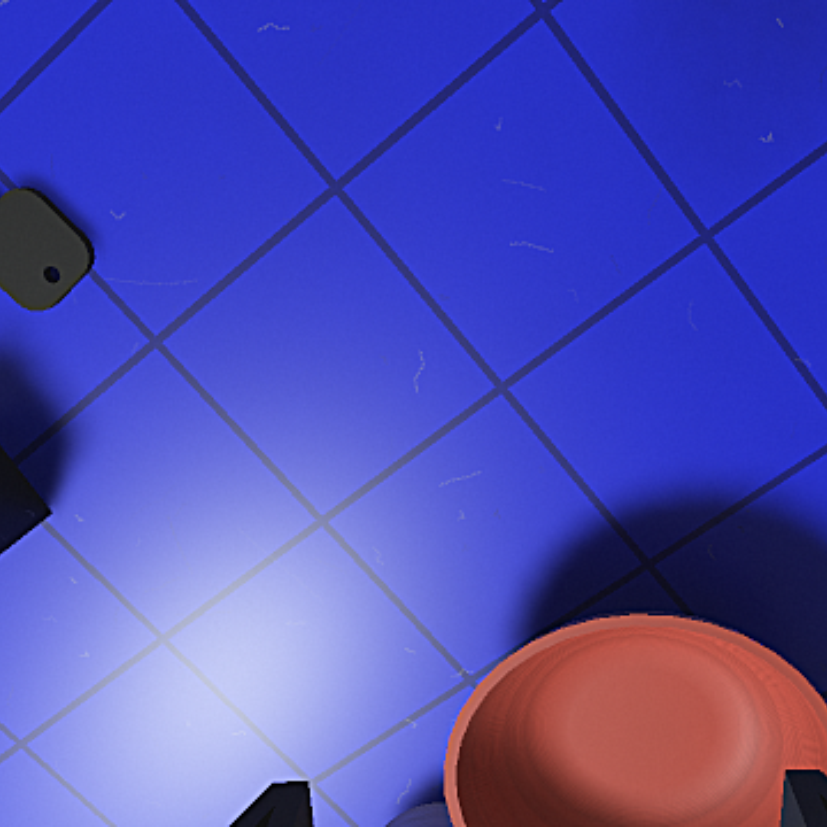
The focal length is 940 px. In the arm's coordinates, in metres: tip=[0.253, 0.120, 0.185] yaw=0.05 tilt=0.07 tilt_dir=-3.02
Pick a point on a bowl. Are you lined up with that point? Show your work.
Bowl: at (637, 729)
Spot straight below the gripper: (574, 484)
Error right in the picture ≈ 0.018 m
Error up in the picture ≈ -0.070 m
Picture right, in the arm's axes = (cos(yaw), sin(yaw)) = (cos(0.05), sin(0.05)) = (0.999, 0.050)
Picture up, in the arm's axes = (-sin(yaw), cos(yaw)) = (-0.050, 0.999)
Move = error right × picture right + error up × picture up = 0.018 × (0.999, 0.050) + (-0.070) × (-0.050, 0.999) = (0.021, -0.069) m
New position = tip + move = (0.253, 0.120) + (0.021, -0.069) = (0.274, 0.051) m
Length of the move = √(0.021² + (-0.069)²) = 0.072 m
Lined up (within 0.02 m)? 0.072 ≥ 0.02, so no
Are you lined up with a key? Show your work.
Key: at (14, 235)
Spot straight below the gripper: (574, 484)
Error right in the picture ≈ -0.128 m
Error up in the picture ≈ 0.061 m
Picture right, in the arm's axes = (cos(yaw), sin(yaw)) = (cos(0.05), sin(0.05)) = (0.999, 0.050)
Picture up, in the arm's axes = (-sin(yaw), cos(yaw)) = (-0.050, 0.999)
Move = error right × picture right + error up × picture up = -0.128 × (0.999, 0.050) + 0.061 × (-0.050, 0.999) = (-0.131, 0.055) m
New position = tip + move = (0.253, 0.120) + (-0.131, 0.055) = (0.122, 0.175) m
Length of the move = √((-0.131)² + 0.055²) = 0.142 m
Lined up (within 0.02 m)? 0.142 ≥ 0.02, so no
